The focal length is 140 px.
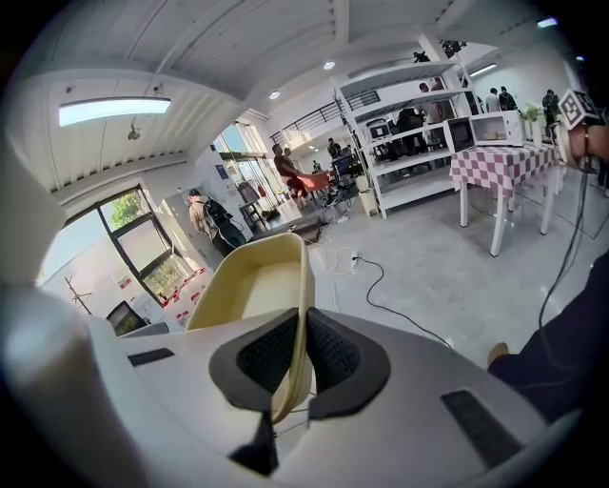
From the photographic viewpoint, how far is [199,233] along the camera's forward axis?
212.5cm

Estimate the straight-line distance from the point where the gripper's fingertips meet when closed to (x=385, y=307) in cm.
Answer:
101.5

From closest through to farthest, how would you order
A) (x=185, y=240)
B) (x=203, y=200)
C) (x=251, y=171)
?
(x=203, y=200) < (x=185, y=240) < (x=251, y=171)

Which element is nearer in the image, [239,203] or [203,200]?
[203,200]

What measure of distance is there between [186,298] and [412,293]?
264.5 cm

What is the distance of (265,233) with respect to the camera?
121.53 inches

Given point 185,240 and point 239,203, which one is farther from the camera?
point 239,203

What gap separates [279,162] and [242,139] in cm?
346.8

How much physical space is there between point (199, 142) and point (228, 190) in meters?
1.436

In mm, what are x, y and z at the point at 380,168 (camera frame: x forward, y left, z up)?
(1671, -997, 977)

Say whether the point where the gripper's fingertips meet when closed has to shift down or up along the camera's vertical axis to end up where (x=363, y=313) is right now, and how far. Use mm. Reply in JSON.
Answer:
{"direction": "down", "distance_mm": 453}

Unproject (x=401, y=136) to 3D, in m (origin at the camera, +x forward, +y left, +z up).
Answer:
(1.263, -1.112, 1.217)

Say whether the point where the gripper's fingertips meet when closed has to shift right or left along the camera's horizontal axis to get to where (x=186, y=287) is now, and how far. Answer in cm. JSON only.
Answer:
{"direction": "left", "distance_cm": 194.3}

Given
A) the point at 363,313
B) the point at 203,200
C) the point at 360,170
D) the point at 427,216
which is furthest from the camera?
the point at 360,170

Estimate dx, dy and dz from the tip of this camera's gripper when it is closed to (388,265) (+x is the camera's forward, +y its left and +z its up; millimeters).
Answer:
(1039, -736, -160)

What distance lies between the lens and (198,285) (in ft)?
6.645

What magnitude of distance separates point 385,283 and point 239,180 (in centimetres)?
476.6

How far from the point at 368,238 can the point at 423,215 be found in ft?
2.497

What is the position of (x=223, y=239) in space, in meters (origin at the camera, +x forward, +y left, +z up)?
(1.857, 1.165, 0.021)

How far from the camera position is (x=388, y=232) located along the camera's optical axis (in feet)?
5.038

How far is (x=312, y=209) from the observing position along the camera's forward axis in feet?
9.385

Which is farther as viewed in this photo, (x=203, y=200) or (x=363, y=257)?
(x=203, y=200)

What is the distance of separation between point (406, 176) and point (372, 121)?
4.495 feet

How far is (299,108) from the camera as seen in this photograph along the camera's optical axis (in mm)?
4372

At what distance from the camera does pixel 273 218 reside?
153.42 inches

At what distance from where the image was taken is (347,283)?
1.212 metres

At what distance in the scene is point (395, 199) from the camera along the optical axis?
1.717m
